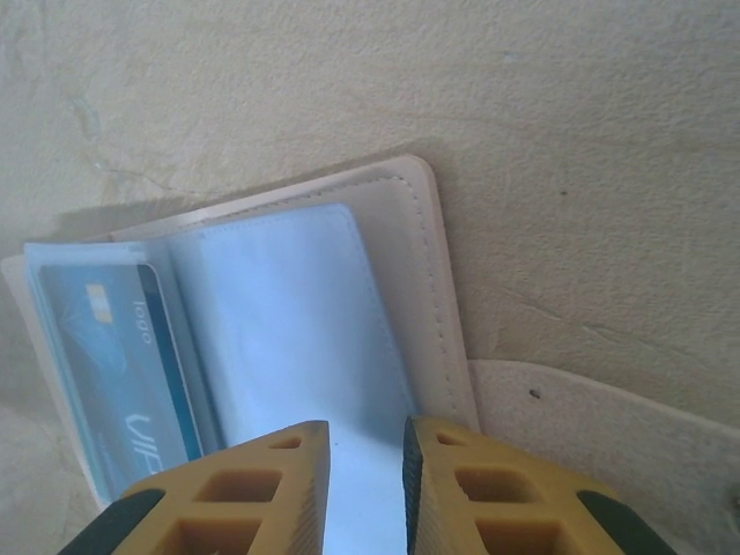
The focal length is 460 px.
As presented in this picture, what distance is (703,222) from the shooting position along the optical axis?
0.067 meters

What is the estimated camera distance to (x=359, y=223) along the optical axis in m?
0.094

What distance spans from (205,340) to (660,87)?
0.115 m

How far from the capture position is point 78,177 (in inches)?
5.45

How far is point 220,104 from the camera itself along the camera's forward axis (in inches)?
4.14

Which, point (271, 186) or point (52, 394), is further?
point (52, 394)

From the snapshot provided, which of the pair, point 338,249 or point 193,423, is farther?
point 193,423

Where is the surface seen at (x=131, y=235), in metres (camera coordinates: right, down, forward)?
(-0.069, -0.012, 0.133)

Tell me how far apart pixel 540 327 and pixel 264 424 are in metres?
0.078

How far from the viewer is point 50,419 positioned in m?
0.191

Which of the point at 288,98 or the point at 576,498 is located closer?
the point at 576,498

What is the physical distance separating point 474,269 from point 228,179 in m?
0.063

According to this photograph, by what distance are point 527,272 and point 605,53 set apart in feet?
0.119

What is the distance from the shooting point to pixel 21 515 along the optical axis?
0.235 meters

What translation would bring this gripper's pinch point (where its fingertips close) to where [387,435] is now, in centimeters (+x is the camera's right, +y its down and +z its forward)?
(0.4, 0.3, 1.0)

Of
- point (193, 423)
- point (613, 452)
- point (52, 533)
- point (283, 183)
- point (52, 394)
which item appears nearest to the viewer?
point (613, 452)

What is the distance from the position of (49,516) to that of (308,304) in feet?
0.695

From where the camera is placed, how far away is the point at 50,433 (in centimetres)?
19.5

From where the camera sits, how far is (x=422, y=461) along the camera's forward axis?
0.074m

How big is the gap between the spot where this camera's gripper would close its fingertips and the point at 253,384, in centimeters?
4.0

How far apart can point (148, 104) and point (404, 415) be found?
0.328 ft

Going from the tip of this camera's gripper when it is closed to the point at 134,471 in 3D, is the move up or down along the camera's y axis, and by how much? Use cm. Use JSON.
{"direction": "down", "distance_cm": 2.8}

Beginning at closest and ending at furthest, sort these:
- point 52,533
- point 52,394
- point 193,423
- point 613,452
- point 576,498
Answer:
1. point 576,498
2. point 613,452
3. point 193,423
4. point 52,394
5. point 52,533

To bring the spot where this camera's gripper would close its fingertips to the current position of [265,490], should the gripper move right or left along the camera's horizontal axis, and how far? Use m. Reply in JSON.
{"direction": "left", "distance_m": 0.017}

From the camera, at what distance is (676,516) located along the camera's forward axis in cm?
7.9

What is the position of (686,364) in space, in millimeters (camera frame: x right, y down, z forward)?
(51, 15, 73)

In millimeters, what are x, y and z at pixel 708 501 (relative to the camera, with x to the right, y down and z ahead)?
(58, 38, 76)
